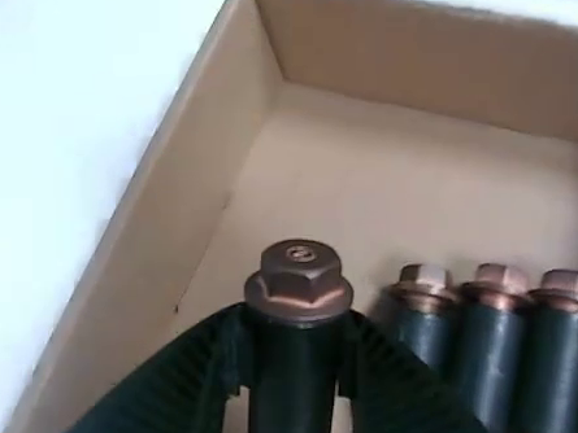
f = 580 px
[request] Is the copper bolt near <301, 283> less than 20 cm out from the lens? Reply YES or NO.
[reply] YES
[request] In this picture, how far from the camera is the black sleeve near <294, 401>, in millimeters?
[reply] 127 mm
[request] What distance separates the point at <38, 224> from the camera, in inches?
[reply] 9.1 in
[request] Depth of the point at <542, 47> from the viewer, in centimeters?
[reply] 17.9 cm
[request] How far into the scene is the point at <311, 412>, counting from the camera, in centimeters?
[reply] 13.0 cm
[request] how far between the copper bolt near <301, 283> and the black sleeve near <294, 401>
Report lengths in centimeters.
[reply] 2.8 cm
